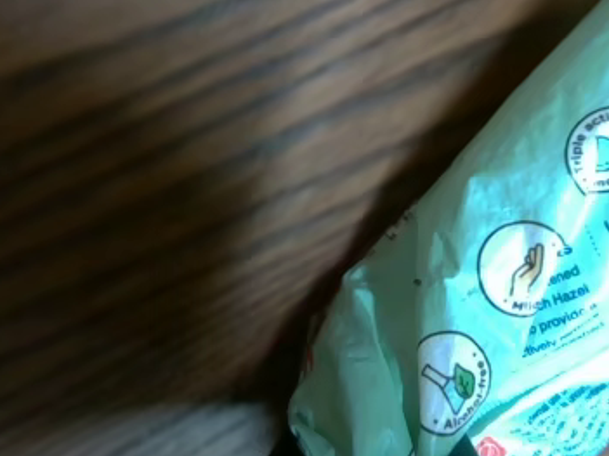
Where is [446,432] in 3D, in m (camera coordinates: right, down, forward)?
(0.019, 0.028, 0.073)

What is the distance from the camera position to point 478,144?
8.6cm

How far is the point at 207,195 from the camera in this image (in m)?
0.090

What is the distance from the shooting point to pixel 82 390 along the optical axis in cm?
9.4

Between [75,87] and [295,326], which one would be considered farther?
[295,326]

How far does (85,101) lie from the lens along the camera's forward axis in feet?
0.269

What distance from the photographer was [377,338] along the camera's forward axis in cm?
8.2

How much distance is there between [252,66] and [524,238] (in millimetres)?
48

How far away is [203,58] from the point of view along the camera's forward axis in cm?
8.4

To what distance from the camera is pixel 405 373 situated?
7.8cm

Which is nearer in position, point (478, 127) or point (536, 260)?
point (536, 260)

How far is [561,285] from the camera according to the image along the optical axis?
81mm

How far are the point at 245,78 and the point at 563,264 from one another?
0.182ft

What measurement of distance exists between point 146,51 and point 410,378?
5.9 cm

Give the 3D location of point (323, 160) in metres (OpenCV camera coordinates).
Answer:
(0.003, -0.011, 0.094)

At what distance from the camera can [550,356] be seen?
0.269ft

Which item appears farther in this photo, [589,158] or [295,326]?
[295,326]

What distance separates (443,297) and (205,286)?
3.9 centimetres

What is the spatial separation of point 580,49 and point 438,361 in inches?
2.07

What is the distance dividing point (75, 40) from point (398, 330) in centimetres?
6.0

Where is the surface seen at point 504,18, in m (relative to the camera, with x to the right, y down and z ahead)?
(0.035, -0.037, 0.096)
